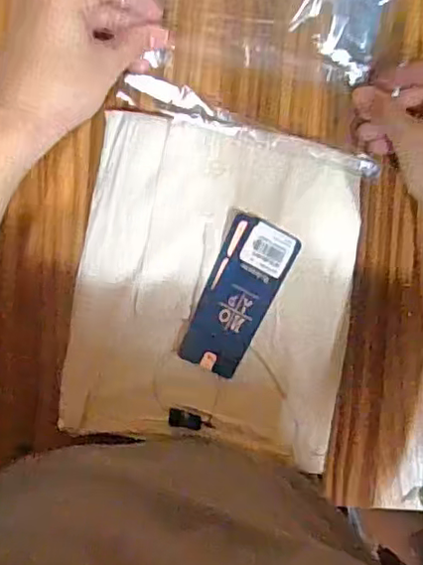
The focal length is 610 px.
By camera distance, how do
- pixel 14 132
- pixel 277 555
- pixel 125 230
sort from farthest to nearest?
pixel 125 230, pixel 14 132, pixel 277 555

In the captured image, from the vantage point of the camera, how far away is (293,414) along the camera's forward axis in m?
0.469

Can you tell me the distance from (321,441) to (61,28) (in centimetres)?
34.8

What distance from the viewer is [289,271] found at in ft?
1.542

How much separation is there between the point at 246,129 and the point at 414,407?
26.6 centimetres

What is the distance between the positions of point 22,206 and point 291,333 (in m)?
0.237

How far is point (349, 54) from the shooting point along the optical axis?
0.464m

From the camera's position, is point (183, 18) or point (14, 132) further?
point (183, 18)

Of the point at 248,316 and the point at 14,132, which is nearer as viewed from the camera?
the point at 14,132

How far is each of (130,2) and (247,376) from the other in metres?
0.280

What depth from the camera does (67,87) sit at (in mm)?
387

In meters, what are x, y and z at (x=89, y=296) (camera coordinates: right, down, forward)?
(-0.093, 0.011, 0.463)

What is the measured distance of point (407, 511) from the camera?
50.4 centimetres

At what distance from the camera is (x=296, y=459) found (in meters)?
0.469

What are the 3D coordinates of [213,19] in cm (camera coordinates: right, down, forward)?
(0.2, -21.3, 49.7)

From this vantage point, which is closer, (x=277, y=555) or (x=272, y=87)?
(x=277, y=555)

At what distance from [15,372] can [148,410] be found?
11.8 cm

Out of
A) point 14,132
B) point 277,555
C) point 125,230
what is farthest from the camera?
point 125,230

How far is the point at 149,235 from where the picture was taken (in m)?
0.464

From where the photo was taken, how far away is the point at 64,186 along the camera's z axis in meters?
0.491

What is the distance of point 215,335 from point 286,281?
68 mm

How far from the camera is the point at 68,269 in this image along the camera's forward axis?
49.4 cm

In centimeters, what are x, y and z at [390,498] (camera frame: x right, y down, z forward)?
(15.0, 18.2, 50.9)
